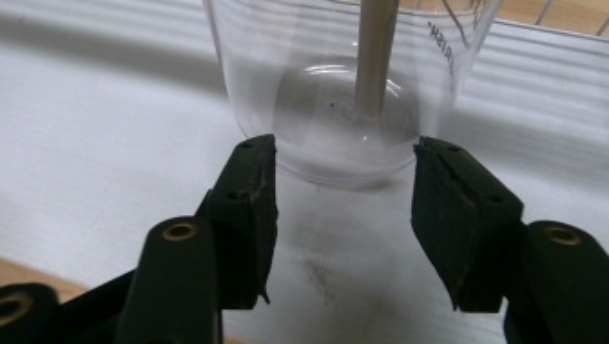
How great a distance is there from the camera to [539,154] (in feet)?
0.435

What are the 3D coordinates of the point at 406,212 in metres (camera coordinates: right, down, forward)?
(0.032, 0.013, 0.123)

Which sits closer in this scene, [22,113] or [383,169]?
[383,169]

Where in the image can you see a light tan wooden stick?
[377, 20]

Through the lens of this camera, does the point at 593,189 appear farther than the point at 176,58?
No

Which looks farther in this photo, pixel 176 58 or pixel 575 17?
pixel 575 17

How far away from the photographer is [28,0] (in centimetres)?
18.7

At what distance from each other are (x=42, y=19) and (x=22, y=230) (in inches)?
4.25

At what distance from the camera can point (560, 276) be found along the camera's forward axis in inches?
2.12

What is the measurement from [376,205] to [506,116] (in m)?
0.062

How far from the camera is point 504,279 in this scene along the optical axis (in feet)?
0.233

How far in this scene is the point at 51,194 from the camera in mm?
132

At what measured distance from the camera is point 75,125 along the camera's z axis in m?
0.146

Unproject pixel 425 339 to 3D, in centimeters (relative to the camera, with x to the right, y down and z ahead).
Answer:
(3.2, 4.4, 10.5)

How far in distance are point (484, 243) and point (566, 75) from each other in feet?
0.397

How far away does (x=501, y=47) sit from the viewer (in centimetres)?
16.0

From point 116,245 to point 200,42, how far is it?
0.090m

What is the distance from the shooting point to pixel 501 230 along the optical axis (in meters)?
0.068
